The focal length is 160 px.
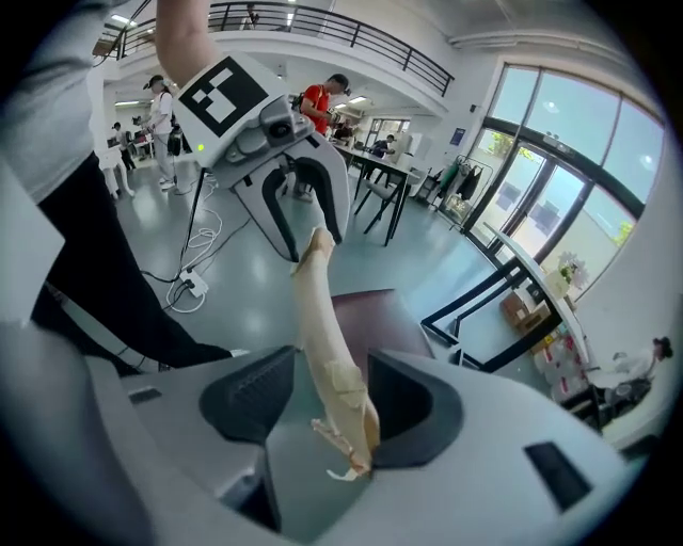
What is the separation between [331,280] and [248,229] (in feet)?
2.691

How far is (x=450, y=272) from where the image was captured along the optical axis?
5.612ft

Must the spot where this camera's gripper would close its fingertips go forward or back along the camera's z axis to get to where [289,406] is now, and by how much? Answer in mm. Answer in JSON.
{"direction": "forward", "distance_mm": 427}

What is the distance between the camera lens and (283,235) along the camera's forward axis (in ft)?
0.492

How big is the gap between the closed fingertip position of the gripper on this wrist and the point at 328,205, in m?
0.122

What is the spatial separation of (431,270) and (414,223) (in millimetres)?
1204

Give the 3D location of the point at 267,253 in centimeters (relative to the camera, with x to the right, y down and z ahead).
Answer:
(-47.7, -12.2, 111.1)

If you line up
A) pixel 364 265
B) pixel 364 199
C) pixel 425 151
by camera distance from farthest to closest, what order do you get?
pixel 425 151 → pixel 364 199 → pixel 364 265

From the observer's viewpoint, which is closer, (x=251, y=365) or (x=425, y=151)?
(x=251, y=365)

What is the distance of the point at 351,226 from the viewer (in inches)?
69.61

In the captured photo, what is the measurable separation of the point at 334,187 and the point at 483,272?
3.117 meters

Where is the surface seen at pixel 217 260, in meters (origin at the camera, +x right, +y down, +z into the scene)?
(-0.775, -0.063, 0.939)

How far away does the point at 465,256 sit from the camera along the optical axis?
2.225m

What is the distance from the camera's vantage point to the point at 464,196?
262.2cm

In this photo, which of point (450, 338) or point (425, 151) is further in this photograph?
point (425, 151)

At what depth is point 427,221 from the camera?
2.802 metres

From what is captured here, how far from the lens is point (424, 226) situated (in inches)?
99.38

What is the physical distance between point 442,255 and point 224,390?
8.089ft

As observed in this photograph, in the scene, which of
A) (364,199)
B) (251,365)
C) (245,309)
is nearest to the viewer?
(251,365)

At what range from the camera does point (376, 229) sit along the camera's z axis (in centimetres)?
187.9

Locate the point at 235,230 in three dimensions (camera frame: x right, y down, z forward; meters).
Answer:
(-0.810, -0.325, 1.193)

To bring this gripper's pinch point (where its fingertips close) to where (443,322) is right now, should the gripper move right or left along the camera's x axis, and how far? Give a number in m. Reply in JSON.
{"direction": "right", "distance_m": 0.853}

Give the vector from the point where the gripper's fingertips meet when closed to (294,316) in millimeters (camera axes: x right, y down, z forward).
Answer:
(-207, 197, 734)

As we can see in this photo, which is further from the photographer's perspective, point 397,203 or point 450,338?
point 397,203

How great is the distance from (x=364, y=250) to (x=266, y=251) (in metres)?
0.878

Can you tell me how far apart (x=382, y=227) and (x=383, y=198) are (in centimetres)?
50.0

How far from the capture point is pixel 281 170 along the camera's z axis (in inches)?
5.22
